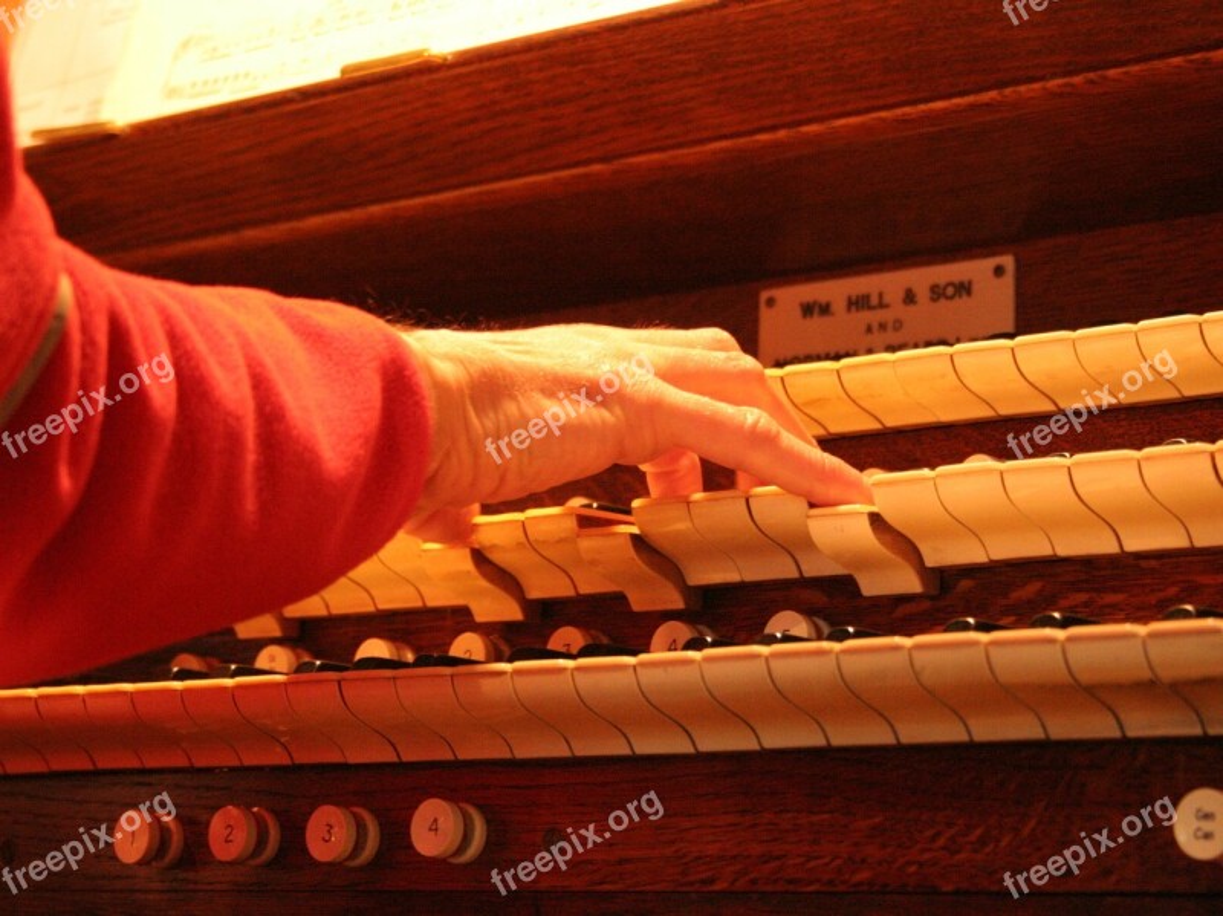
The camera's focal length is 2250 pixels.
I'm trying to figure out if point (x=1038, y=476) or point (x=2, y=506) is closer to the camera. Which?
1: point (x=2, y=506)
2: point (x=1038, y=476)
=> 1
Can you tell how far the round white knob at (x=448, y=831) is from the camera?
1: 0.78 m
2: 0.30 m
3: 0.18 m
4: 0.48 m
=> 1
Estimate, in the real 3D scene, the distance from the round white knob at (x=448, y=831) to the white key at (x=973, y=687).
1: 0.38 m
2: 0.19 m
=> 2
